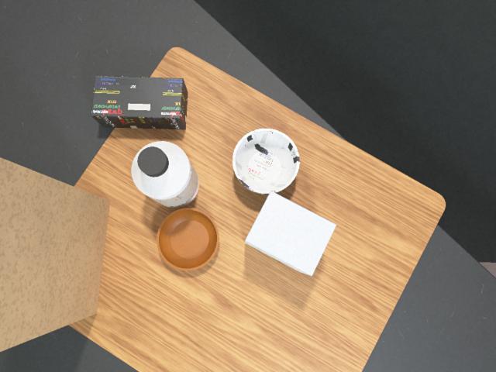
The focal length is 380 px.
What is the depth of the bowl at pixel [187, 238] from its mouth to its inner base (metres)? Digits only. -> 0.016
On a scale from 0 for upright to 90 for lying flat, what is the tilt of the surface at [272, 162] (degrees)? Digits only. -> 90
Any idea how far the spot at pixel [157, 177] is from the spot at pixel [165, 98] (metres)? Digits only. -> 0.139
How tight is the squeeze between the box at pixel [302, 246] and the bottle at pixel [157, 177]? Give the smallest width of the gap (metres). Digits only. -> 0.089
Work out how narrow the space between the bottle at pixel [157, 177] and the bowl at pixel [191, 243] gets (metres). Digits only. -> 0.006
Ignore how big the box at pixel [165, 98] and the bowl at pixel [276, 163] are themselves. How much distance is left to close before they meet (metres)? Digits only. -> 0.081
